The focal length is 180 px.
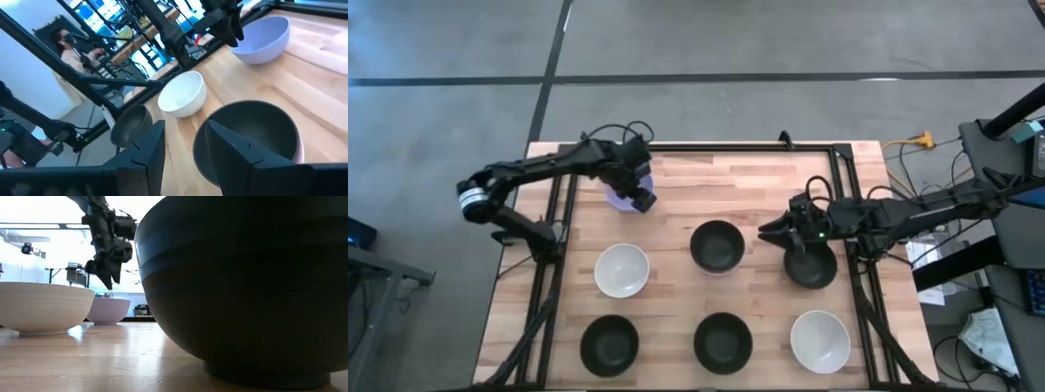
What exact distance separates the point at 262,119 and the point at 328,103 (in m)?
0.143

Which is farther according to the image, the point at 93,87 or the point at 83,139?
the point at 83,139

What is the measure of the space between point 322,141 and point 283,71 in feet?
0.655

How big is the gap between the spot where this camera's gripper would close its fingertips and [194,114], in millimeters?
410

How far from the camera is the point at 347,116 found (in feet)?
0.954

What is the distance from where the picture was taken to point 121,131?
593 mm

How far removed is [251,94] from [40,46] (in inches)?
26.09

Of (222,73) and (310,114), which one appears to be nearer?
(310,114)

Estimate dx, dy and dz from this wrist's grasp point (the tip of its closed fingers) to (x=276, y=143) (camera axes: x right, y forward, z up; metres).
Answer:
(0.151, 0.165, -0.053)

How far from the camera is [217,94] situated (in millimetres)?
513

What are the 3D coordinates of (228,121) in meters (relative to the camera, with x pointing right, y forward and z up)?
(0.100, 0.319, -0.043)

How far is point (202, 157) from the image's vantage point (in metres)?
0.290

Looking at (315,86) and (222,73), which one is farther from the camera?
(222,73)

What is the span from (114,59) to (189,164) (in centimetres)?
166.0

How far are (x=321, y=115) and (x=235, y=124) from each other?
0.155 metres

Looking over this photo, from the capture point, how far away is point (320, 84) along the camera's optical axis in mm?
353

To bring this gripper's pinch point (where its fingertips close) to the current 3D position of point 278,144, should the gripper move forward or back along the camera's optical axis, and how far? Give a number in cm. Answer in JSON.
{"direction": "forward", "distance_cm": 16.0}

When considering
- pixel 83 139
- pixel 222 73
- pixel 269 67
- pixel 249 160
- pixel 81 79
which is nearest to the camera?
pixel 249 160

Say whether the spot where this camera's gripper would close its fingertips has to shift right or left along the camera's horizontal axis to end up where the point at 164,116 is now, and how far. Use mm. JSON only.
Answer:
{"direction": "left", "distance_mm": 40}

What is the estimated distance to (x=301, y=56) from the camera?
0.427m

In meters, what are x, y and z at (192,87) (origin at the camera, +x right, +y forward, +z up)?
(0.059, 0.551, 0.031)

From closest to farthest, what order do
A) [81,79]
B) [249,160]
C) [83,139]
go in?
1. [249,160]
2. [81,79]
3. [83,139]

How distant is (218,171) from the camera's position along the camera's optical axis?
0.285 ft

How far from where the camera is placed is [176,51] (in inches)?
25.28

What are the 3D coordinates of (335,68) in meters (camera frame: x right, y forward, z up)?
(0.331, 0.357, 0.059)

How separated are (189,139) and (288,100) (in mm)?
241

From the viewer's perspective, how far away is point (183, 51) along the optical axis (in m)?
0.664
